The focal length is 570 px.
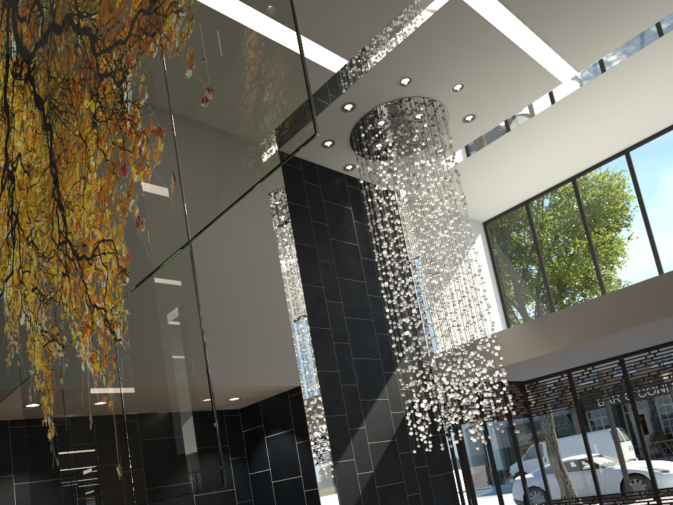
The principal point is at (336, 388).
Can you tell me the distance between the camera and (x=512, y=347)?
788cm

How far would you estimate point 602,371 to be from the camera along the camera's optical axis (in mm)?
9241

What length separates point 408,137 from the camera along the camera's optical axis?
6830 mm

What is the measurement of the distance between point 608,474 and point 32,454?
29.8ft

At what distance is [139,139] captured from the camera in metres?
1.48

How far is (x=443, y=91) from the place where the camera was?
22.2ft

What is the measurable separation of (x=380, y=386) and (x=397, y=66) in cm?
377

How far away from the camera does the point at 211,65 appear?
1.23 meters

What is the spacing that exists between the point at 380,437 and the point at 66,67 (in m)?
5.95

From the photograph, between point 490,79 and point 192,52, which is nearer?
point 192,52

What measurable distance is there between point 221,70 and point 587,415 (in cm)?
943

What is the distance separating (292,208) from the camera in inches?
286

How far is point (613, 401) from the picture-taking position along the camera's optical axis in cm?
915

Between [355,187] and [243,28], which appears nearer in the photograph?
[243,28]

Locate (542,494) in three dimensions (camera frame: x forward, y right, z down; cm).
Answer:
(986, 358, 184)

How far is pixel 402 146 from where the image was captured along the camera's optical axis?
23.5 ft

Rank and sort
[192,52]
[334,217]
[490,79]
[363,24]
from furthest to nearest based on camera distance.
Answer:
[334,217]
[490,79]
[363,24]
[192,52]

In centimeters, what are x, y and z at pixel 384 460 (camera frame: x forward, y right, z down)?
(731, 62, 93)

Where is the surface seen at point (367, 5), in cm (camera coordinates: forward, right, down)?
(534, 29, -361)

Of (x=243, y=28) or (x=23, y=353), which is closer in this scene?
(x=243, y=28)

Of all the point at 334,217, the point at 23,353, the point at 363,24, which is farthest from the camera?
the point at 334,217

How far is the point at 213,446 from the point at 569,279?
9601mm

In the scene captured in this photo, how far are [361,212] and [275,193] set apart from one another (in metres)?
1.60
